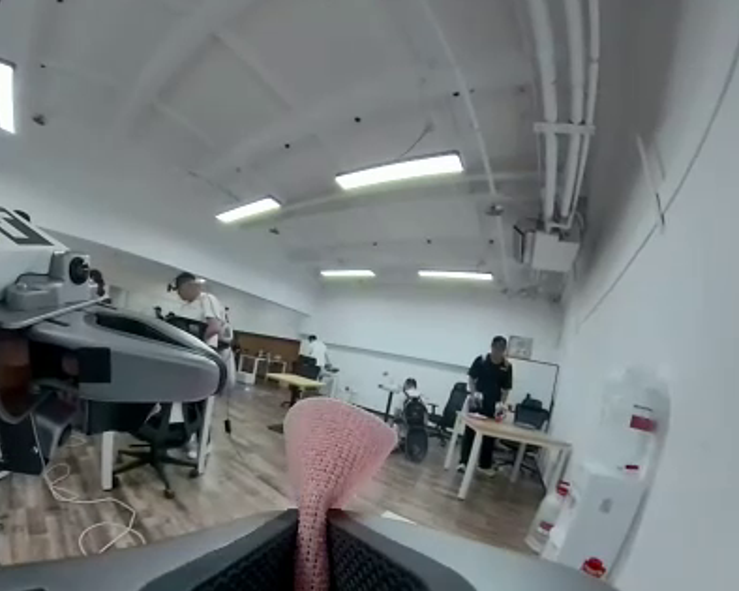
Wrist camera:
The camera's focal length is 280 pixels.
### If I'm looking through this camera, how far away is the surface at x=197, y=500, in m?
1.31m

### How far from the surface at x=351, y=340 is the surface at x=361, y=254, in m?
1.95m

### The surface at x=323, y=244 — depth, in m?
5.77m

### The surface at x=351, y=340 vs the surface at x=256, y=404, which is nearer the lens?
the surface at x=256, y=404

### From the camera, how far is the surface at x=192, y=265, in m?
4.56m

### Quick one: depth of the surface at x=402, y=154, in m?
3.48m

